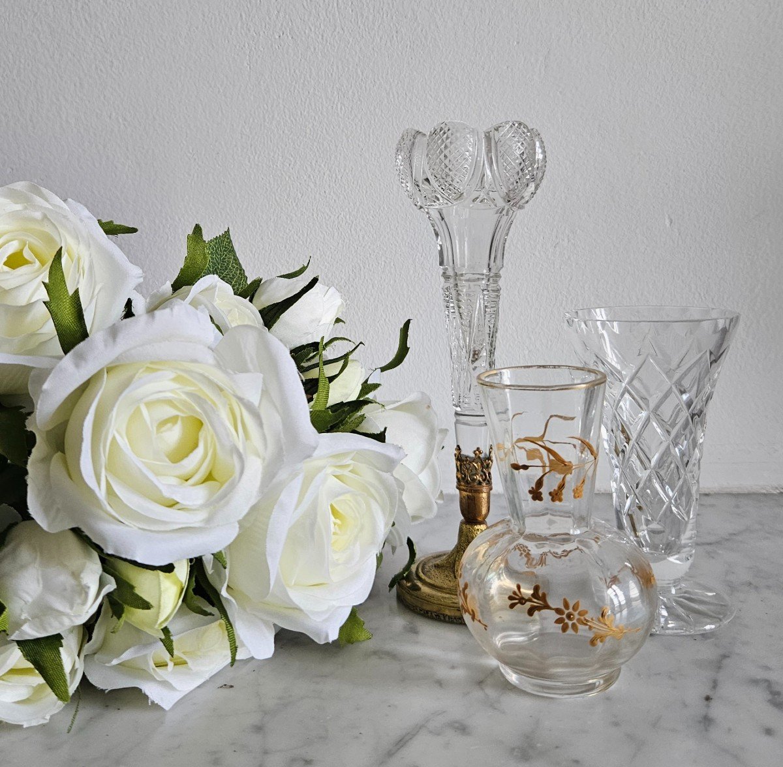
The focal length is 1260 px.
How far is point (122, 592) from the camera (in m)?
0.448
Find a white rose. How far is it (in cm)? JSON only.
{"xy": [164, 433], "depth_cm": 42.8}
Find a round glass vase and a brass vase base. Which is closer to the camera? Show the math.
Round glass vase: at (553, 541), depth ≈ 48.1 cm
Brass vase base: at (445, 564), depth ≈ 56.6 cm
Compare the depths: 48.1 < 56.6
Closer: round glass vase
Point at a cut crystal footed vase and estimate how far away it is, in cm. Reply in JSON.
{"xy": [470, 293], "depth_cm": 54.4}
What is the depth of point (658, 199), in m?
0.673
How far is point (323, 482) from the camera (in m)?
0.468
